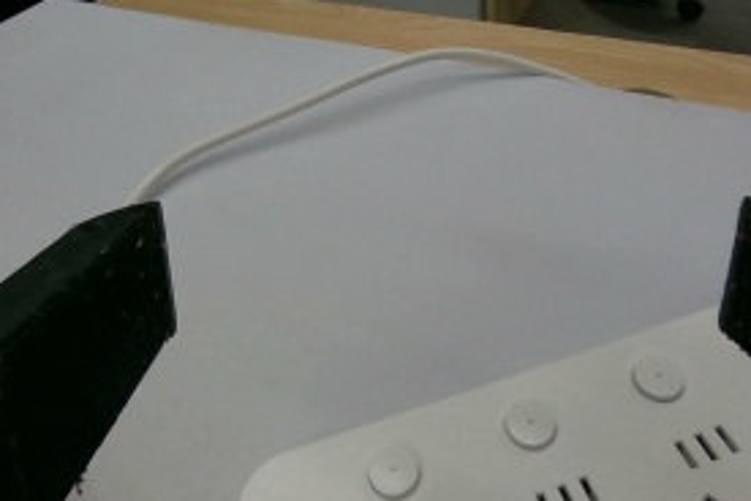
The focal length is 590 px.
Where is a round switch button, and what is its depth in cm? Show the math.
Position in the image: (531, 423)
Edges: (504, 424), (556, 424)
Span in pixels = 556 - 504 = 52 px
Physical span ≈ 1.5 cm
Depth = focal length × physical span / span in pixels = 590 × 1.5 / 52 = 17.0 cm
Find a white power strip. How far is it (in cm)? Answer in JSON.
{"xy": [648, 423], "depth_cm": 16.9}
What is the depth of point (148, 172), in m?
0.34
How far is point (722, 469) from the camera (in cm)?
15.8
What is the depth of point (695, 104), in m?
0.33
